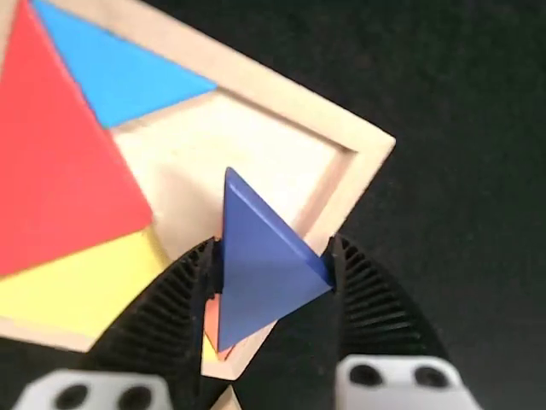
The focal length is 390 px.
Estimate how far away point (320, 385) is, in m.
0.20
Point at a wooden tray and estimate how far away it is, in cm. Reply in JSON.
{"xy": [290, 102], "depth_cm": 12.5}
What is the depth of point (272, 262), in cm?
11.9
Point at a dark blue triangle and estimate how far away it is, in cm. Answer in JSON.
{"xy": [260, 265], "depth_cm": 12.0}
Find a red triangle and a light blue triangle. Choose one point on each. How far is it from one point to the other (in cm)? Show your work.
Red triangle: pixel (60, 153), depth ~ 11.5 cm
Light blue triangle: pixel (120, 73), depth ~ 10.8 cm
Difference across the image ~ 3.0 cm
Depth difference = 11.5 - 10.8 = 0.7 cm
Total distance = sqrt(difference across the image**2 + depth difference**2) = sqrt(3.0**2 + 0.7**2) = 3.1 cm
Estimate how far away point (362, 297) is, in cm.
9.9
